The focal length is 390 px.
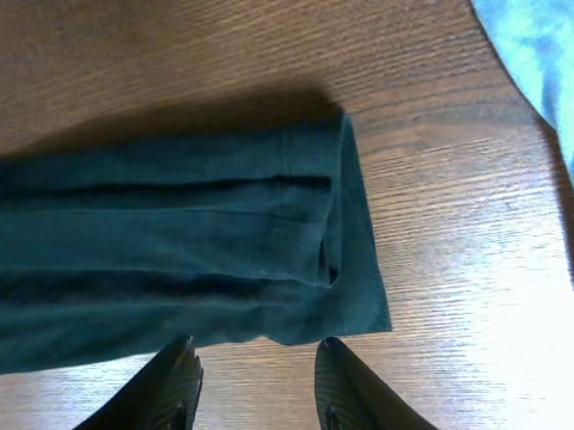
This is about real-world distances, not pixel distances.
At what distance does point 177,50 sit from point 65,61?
0.196 feet

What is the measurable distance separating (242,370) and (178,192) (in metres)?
0.117

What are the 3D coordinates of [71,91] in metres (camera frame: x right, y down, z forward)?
(-0.108, -0.062, 0.185)

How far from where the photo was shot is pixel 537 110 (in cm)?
15.7

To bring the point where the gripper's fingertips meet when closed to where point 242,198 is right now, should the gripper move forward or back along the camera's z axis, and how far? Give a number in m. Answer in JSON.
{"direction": "forward", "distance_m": 0.080}

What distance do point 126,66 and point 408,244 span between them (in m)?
0.157

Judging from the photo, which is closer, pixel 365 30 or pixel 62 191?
pixel 365 30

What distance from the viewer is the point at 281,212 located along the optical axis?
17.5cm

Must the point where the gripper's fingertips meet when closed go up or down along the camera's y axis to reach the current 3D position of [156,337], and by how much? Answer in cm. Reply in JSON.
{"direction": "down", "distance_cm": 3.7}

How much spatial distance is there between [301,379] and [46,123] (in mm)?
198

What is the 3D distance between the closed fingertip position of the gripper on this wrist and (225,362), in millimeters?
147

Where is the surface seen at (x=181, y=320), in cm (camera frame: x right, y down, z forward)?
(-6.0, 6.0, 21.4)

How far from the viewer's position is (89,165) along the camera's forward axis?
186 mm

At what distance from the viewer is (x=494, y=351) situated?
199 millimetres

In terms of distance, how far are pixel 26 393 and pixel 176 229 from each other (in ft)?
0.668

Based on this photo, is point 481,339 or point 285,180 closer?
point 285,180

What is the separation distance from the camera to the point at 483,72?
0.517ft

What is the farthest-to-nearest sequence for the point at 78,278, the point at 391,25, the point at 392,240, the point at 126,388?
the point at 78,278
the point at 392,240
the point at 391,25
the point at 126,388

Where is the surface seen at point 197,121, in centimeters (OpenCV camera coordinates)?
(-4.2, -4.4, 18.1)

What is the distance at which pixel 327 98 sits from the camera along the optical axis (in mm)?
169

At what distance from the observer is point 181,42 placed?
0.169m

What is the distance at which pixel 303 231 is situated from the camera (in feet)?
0.576

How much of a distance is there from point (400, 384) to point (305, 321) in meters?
0.065

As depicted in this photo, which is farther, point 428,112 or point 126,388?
point 428,112

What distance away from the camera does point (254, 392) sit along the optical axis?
0.233m

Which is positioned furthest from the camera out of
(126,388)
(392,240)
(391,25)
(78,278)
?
(78,278)

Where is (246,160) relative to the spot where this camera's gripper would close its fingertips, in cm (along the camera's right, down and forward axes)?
(-1.0, -5.8, 7.5)
